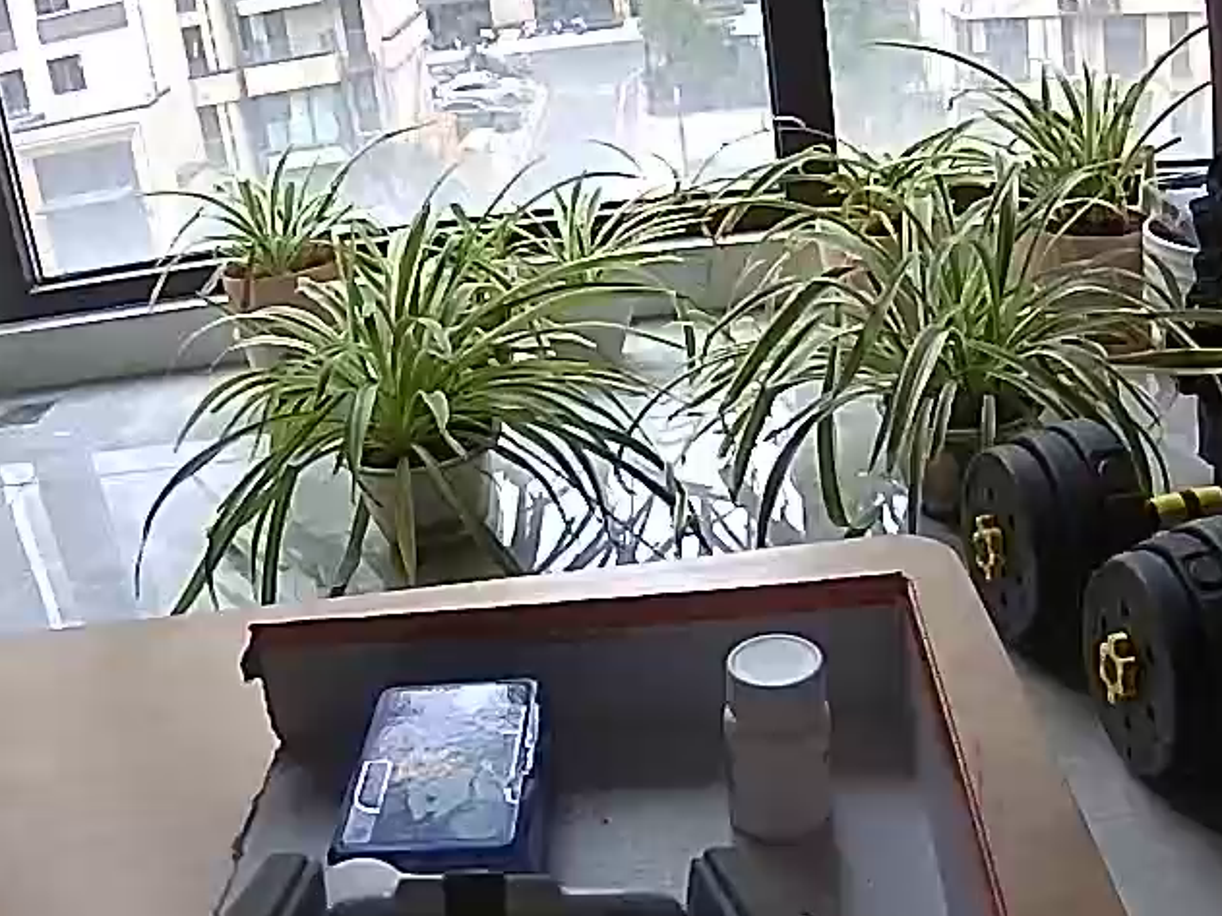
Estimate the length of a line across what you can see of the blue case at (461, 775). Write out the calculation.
Real size ≈ 5.8 cm
Edge pixels: (353, 775), (543, 775)
Size in the image = 543 - 353 = 190 px
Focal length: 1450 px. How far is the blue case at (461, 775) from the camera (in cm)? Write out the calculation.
Depth = focal length · real size / size in the image = 1450 · 5.8 / 190 = 44.3 cm
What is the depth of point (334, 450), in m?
1.351
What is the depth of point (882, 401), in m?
1.232
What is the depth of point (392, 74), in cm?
195.0
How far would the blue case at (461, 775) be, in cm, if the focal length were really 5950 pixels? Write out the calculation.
Depth = focal length · real size / size in the image = 5950 · 5.8 / 190 = 181.6 cm
